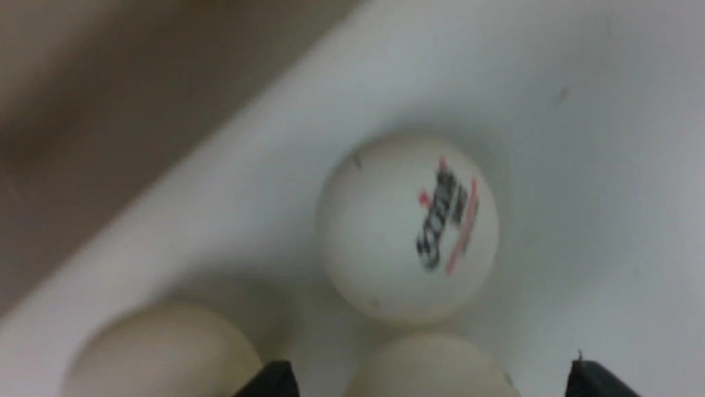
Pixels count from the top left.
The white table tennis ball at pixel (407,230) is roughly 4 cm across.
